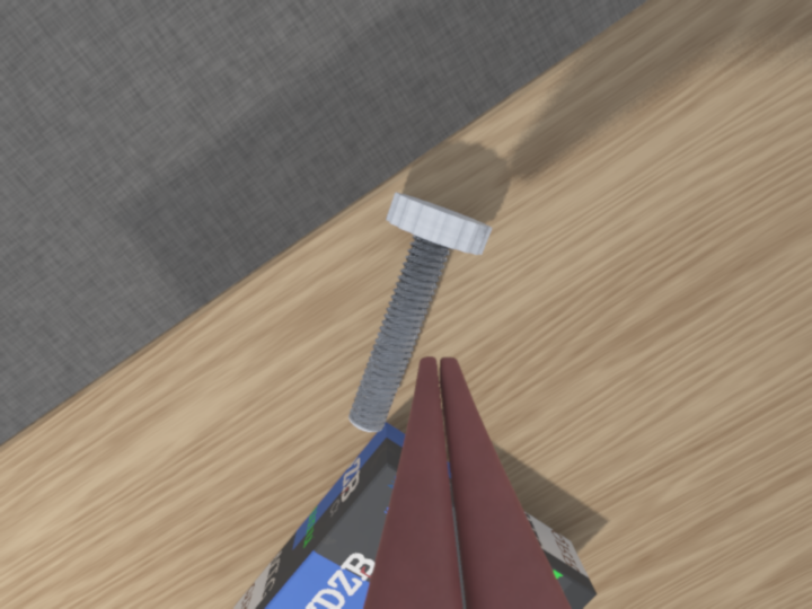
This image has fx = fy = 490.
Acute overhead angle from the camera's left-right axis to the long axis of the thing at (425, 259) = 70 degrees
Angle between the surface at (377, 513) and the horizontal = 0 degrees
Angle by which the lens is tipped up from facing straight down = 16 degrees
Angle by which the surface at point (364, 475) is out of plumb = 0 degrees
